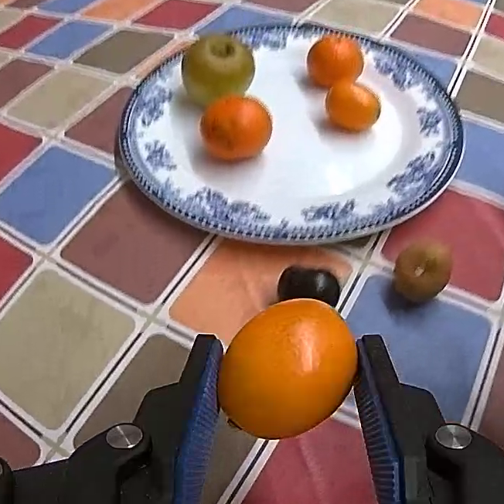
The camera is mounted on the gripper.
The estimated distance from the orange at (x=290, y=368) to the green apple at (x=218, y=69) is 221 millimetres.
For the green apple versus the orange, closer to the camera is the orange.
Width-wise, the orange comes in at 36 millimetres.
